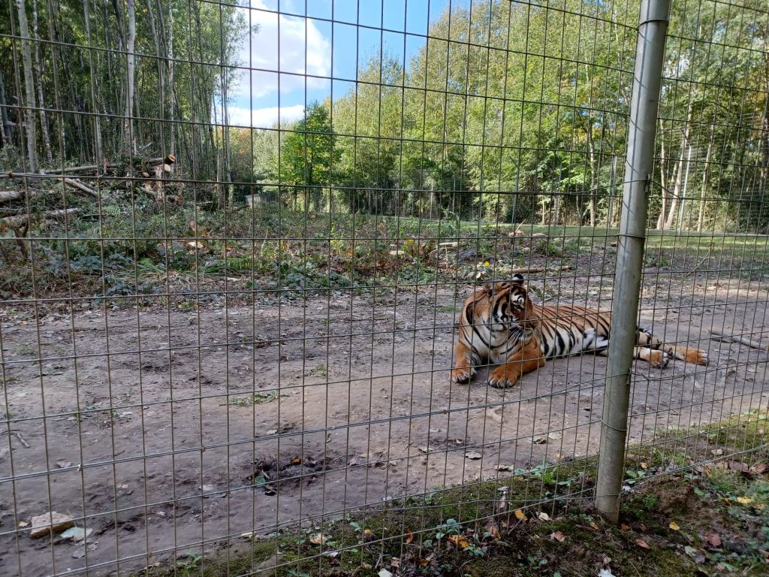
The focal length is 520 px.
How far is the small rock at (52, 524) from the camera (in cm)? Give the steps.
Endpoints: (30, 530), (74, 519)
Real span: about 21.4 cm
Span in the image = sqrt((74 - 30)^2 + (530 - 519)^2) = 45 px
Distance from the camera = focal length * real span / span in the image = 520 * 21.4 / 45 = 247.3 cm
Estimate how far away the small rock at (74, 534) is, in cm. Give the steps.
Endpoints: (62, 532), (89, 536)
Real span: about 12.9 cm
Span in the image = sqrt((89 - 62)^2 + (536 - 532)^2) = 27 px
Distance from the camera = focal length * real span / span in the image = 520 * 12.9 / 27 = 248.4 cm
